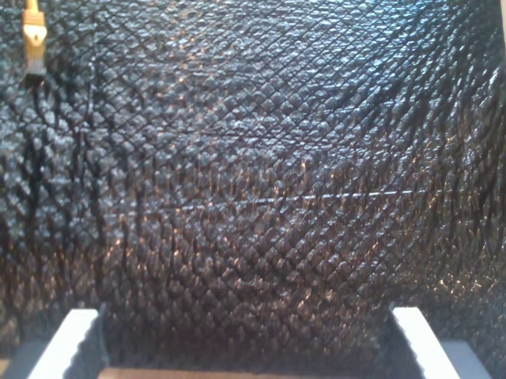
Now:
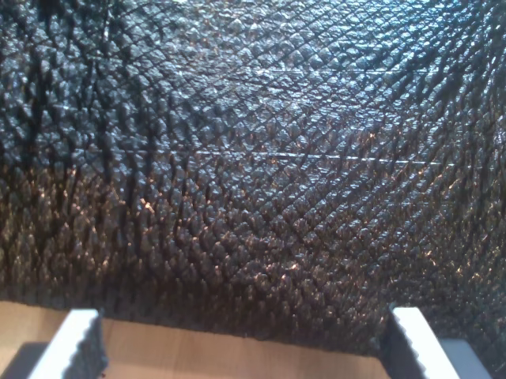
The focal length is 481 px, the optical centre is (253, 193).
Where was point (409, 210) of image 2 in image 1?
[384, 239]
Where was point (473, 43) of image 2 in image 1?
[438, 68]
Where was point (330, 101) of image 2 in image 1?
[303, 144]
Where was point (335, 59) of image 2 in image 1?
[305, 103]
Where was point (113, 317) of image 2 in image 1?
[119, 366]
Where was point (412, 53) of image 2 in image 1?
[378, 87]
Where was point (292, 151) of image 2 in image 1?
[271, 197]
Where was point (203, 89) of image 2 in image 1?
[184, 147]
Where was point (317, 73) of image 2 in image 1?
[289, 118]
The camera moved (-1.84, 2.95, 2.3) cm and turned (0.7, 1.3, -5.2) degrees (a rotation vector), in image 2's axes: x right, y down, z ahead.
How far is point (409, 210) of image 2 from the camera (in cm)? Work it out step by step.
In image 1: (384, 239)
Lens distortion: small
With the camera's turn undone = (384, 239) rotated by (-0.7, -1.3, 5.2) degrees = (368, 256)
Shift in y = 256 - 210 = 46 px
Pixels from centre = 256 - 193 = 63 px
Depth = (focal length * move down - pixels from centre * move ahead) / shift = (481 * 2.95 - 63 * 2.3) / 46 = (1418.95 - 144.9) / 46 = 1274.05 / 46 = 27.7 cm
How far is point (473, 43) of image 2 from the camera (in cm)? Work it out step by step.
In image 1: (438, 68)
Lens distortion: small
With the camera's turn undone = (438, 68) rotated by (-0.7, -1.3, 5.2) degrees = (435, 92)
Shift in y = 92 - 43 = 49 px
Pixels from centre = 92 - 193 = -101 px
Depth = (focal length * move down - pixels from centre * move ahead) / shift = (481 * 2.95 - (-101) * 2.3) / 49 = (1418.95 - (-232.3)) / 49 = 1651.25 / 49 = 33.7 cm
